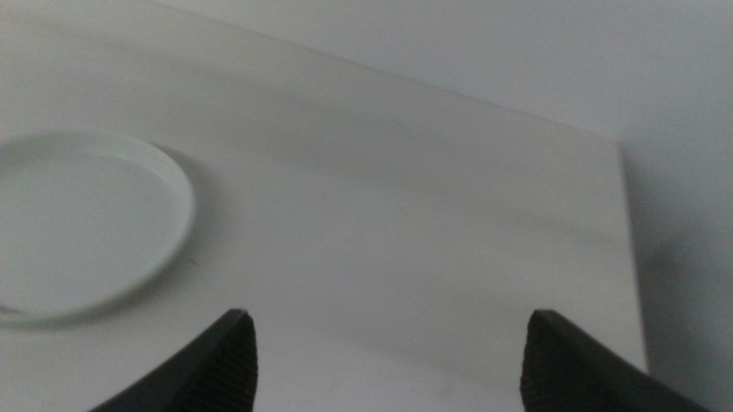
Input: How far away from the viewer does the surface at (x=672, y=152) sit?
(A) 29.7 cm
(B) 61.8 cm
Output: B
Input: How far away from the viewer does the surface at (x=32, y=382) sit?
(A) 31.6 cm
(B) 59.0 cm
Output: A
Input: How far away from the viewer does the surface at (x=386, y=56) sit?
(A) 106.9 cm
(B) 185.2 cm
(C) 320.7 cm
(D) 61.7 cm
Output: D
Input: How far away from the viewer does the surface at (x=407, y=78) sit?
(A) 41.6 cm
(B) 95.7 cm
(C) 63.1 cm
(D) 27.5 cm
Output: C
Input: How far away from the viewer does the surface at (x=628, y=256) sit?
(A) 5.3 cm
(B) 11.1 cm
(C) 23.2 cm
(D) 48.7 cm
Output: D
Input: How far away from the viewer does the surface at (x=83, y=283) sit?
(A) 159.7 cm
(B) 76.0 cm
(C) 17.2 cm
(D) 36.1 cm
Output: D
Input: Given 30 cm, is the surface at (x=341, y=313) nearer the camera than that?
(A) No
(B) Yes
Output: A
